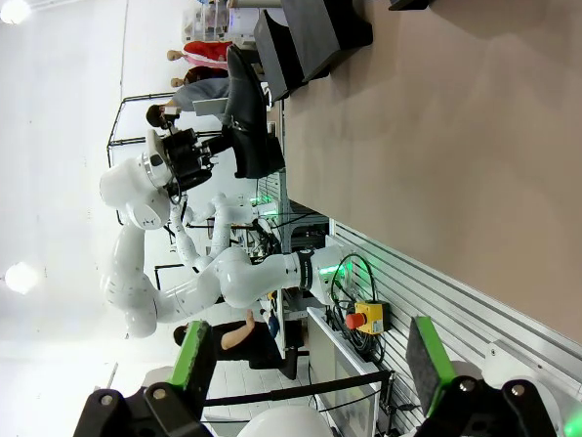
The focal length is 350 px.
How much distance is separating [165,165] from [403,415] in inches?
31.53

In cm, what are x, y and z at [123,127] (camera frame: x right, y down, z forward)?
(-219.1, -119.9, 417.4)

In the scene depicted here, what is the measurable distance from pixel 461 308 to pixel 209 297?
73.1 centimetres

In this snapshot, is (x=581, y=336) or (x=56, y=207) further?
(x=56, y=207)

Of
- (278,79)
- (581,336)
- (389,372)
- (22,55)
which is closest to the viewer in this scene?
(581,336)

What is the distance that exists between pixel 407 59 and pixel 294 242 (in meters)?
1.941

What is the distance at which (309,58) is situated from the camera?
2.174ft

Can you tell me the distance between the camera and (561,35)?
0.676 feet

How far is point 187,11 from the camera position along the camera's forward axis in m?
5.038

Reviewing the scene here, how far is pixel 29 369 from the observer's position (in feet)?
10.231

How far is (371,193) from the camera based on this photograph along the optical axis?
23.99 inches

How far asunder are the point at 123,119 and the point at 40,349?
3231mm

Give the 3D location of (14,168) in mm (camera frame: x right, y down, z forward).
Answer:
(-4331, -818, 4284)

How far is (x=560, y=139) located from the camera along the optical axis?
0.232m

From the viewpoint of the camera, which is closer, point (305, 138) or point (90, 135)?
point (305, 138)

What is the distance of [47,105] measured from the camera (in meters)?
4.422

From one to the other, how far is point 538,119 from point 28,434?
389.1 centimetres

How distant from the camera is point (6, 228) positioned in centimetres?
425.9

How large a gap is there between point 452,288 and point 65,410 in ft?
12.209

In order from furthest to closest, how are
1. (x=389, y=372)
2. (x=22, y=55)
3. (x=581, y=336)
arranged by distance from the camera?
(x=22, y=55) > (x=389, y=372) > (x=581, y=336)

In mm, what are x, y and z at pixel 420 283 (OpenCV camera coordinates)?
(270, 133, 695)

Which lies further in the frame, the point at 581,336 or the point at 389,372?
the point at 389,372

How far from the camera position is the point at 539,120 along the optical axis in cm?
25.2
